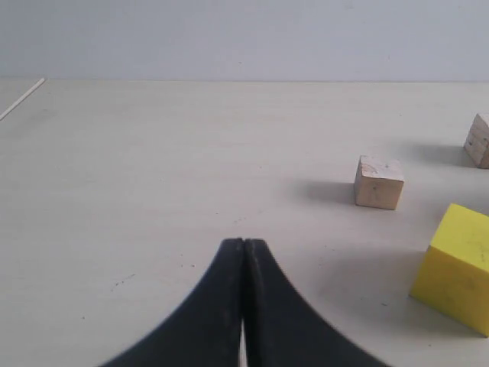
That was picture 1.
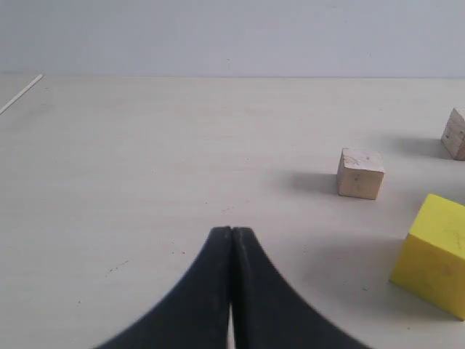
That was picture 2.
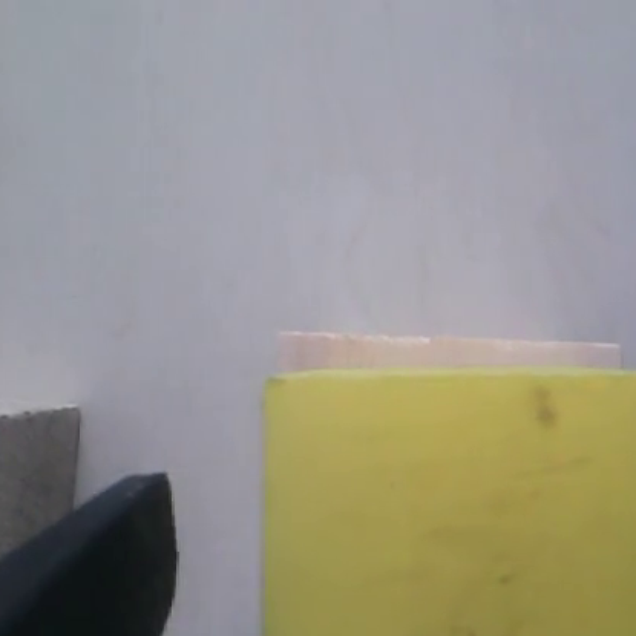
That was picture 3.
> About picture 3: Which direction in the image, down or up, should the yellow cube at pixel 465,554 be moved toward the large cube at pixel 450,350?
up
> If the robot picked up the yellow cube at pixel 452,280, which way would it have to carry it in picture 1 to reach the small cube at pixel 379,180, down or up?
up
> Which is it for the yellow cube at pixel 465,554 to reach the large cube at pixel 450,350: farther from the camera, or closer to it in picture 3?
farther
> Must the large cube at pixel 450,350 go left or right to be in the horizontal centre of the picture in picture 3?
left
